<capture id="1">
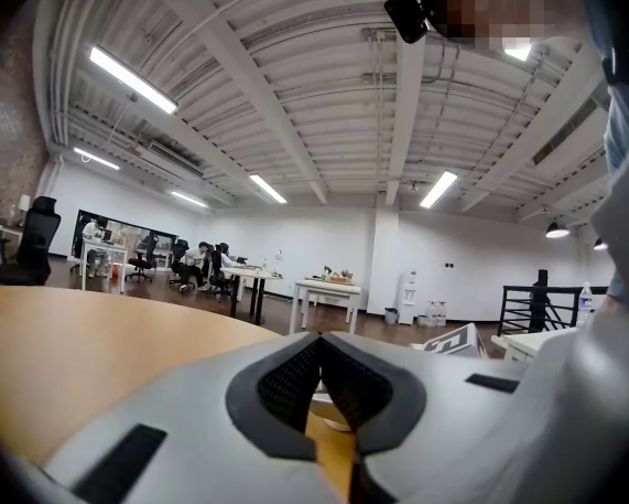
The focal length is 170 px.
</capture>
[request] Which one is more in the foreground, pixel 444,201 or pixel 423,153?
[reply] pixel 423,153
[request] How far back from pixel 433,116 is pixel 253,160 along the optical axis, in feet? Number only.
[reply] 4.8
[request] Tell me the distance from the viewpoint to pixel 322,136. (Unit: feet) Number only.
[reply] 7.2
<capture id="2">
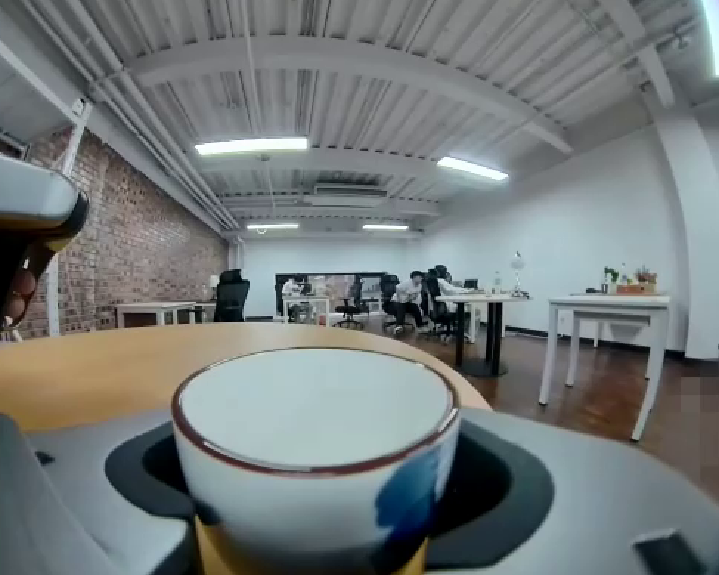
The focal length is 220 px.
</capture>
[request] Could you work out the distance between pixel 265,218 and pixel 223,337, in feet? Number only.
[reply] 14.1
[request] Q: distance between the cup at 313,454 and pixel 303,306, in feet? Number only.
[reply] 13.6
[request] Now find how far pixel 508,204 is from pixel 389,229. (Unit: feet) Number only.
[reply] 7.6
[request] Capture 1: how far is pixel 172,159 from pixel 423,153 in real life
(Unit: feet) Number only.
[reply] 14.5
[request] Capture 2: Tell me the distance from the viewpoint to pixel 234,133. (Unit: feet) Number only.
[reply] 7.1
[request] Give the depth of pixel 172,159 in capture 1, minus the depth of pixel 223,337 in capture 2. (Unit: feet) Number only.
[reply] 5.7
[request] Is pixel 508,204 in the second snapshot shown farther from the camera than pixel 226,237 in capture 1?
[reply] no
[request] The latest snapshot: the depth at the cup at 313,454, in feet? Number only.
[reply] 0.2
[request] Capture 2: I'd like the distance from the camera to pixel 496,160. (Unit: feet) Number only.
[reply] 10.3
